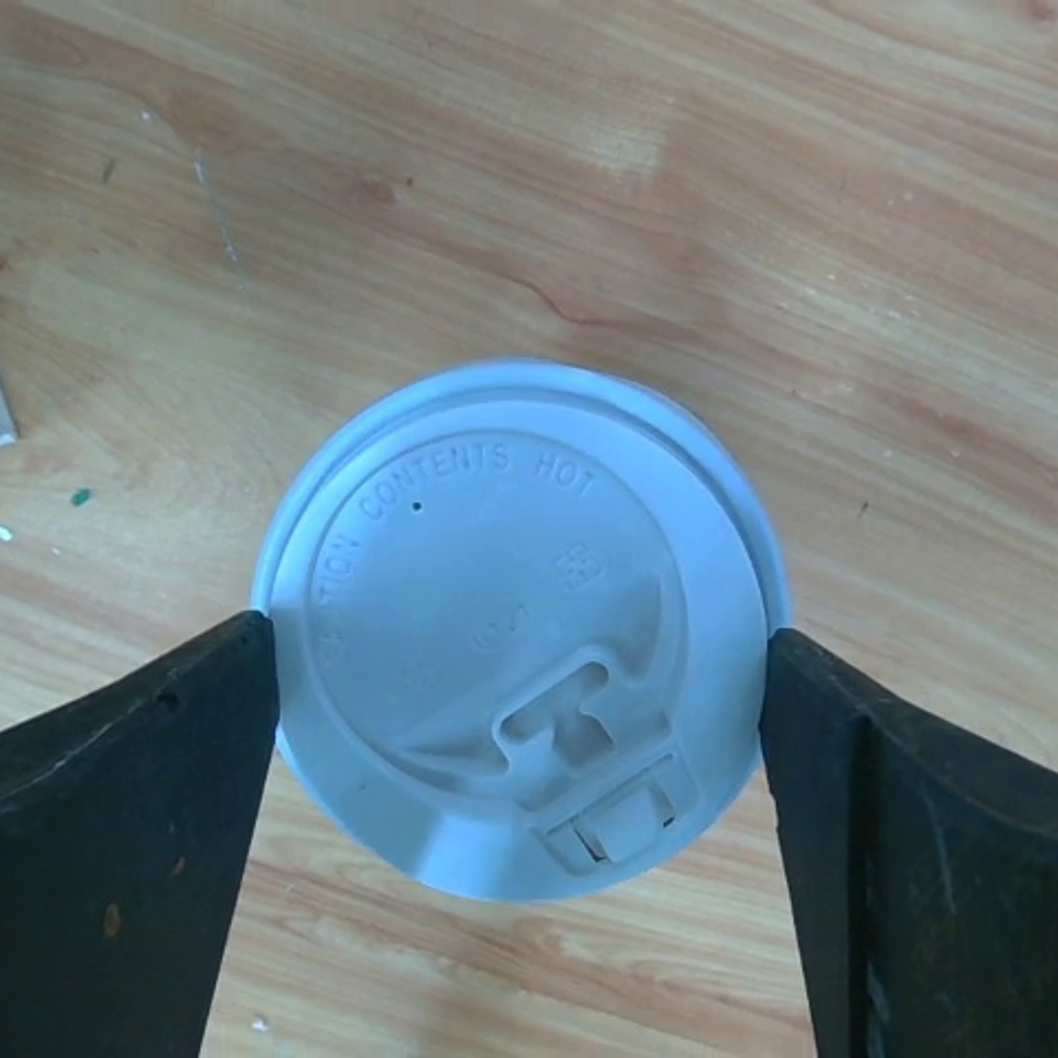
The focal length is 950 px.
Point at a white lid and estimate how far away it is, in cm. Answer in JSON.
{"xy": [521, 596], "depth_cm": 14.4}
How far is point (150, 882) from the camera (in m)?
0.102
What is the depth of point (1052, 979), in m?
0.061
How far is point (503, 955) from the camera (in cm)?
28.3
